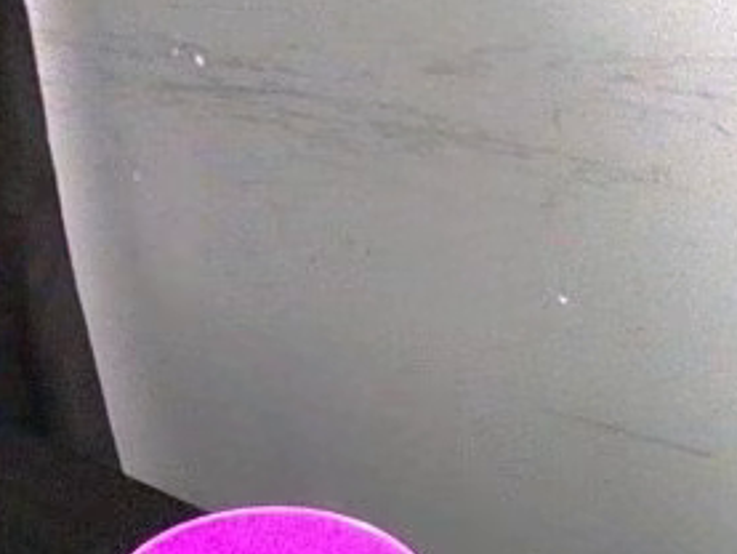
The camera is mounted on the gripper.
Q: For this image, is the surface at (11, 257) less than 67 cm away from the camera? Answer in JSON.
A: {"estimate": false}
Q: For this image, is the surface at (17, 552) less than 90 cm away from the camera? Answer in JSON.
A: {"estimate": true}
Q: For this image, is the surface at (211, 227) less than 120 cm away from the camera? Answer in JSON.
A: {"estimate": true}
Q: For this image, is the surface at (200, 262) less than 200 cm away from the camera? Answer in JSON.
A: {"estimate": true}
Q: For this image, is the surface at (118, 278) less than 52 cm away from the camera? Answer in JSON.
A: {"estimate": false}
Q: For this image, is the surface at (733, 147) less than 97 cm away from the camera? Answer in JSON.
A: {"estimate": true}
